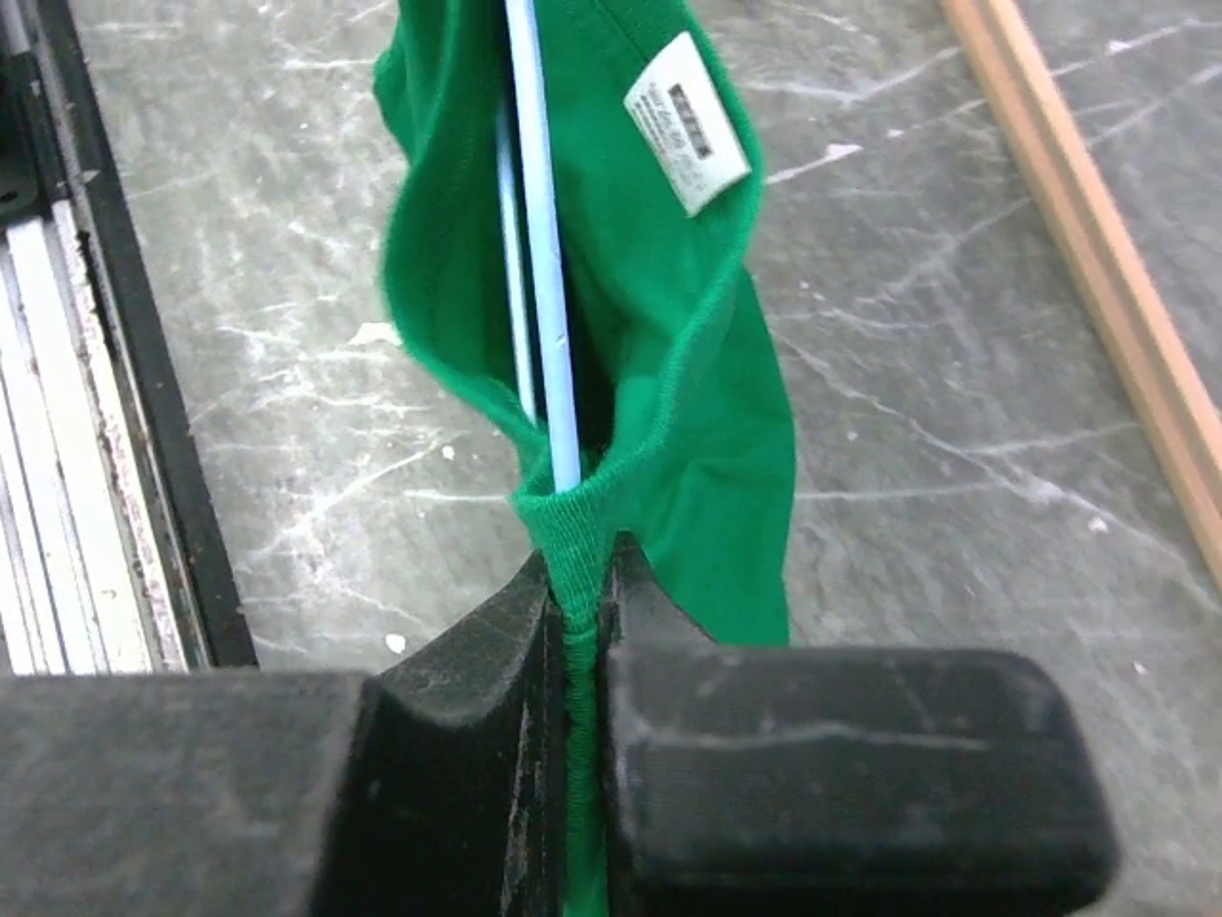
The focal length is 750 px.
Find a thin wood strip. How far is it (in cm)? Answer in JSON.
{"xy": [1135, 325], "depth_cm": 39.9}
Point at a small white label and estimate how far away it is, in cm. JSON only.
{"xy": [673, 104], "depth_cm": 15.8}
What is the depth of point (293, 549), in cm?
41.2
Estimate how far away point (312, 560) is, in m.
0.411
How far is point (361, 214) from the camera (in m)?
0.454
